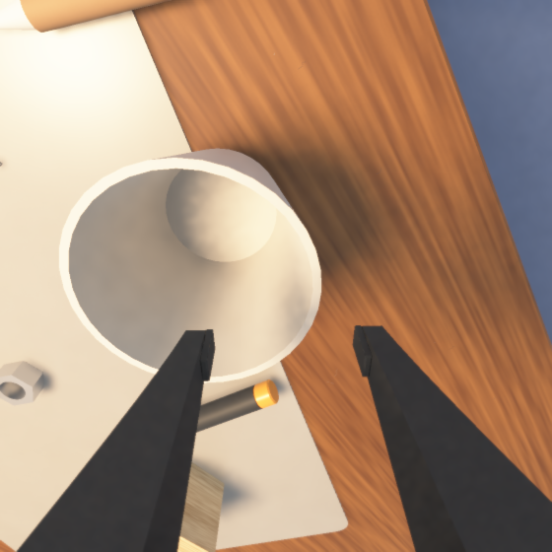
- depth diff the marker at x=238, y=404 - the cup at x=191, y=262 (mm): 51
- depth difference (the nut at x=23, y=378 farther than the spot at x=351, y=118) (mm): 69
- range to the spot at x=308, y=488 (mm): 325
